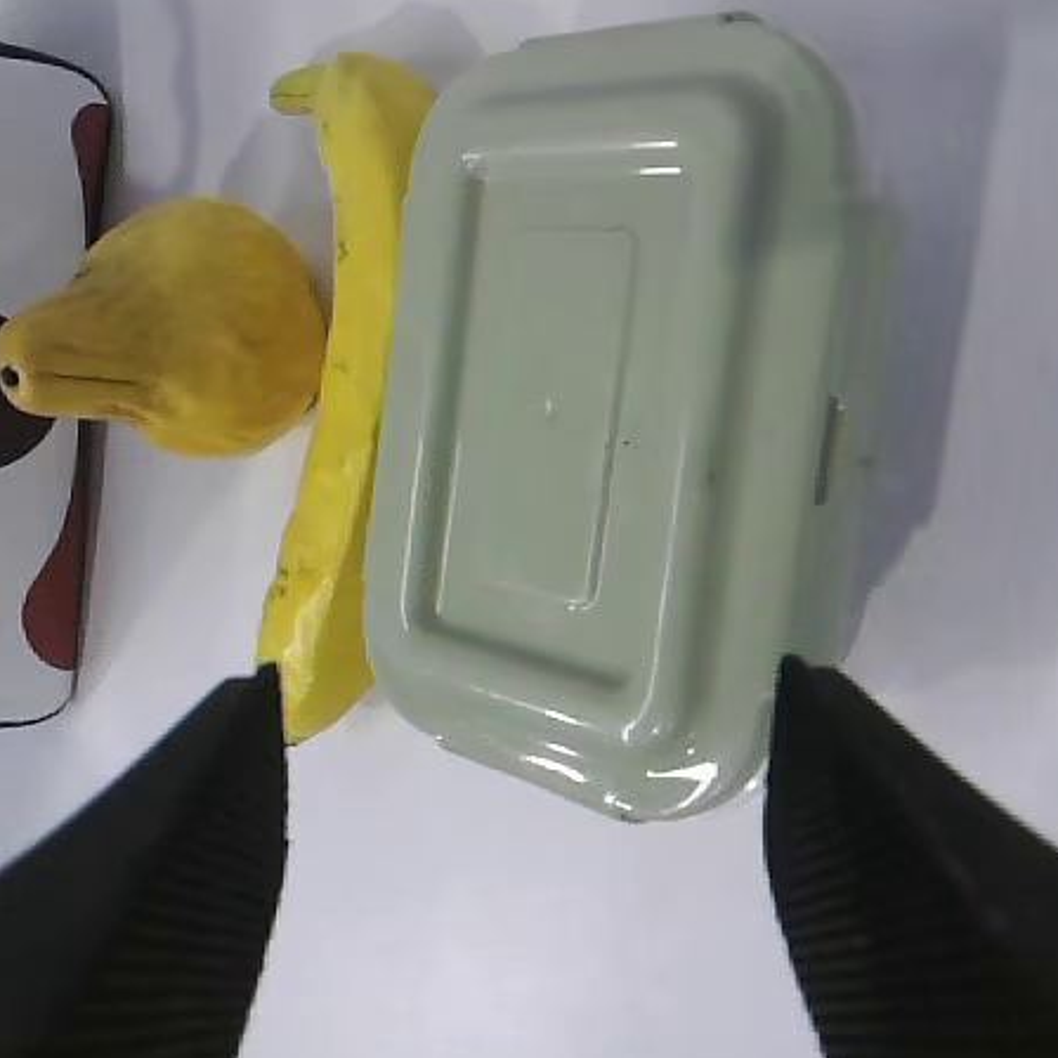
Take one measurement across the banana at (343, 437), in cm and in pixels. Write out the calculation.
Actual size ~ 18.4 cm
Edge pixels: (336, 722), (354, 52)
Size in the image = sqrt((354 - 336)**2 + (722 - 52)**2) = 670 px
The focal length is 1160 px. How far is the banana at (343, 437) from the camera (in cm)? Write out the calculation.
Distance = focal length * actual size / size in the image = 1160 * 18.4 / 670 = 31.9 cm
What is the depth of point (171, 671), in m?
0.409
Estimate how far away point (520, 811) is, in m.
0.309
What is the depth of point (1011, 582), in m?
0.228
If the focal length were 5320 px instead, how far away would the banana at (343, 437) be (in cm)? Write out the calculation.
Distance = focal length * actual size / size in the image = 5320 * 18.4 / 670 = 146.1 cm
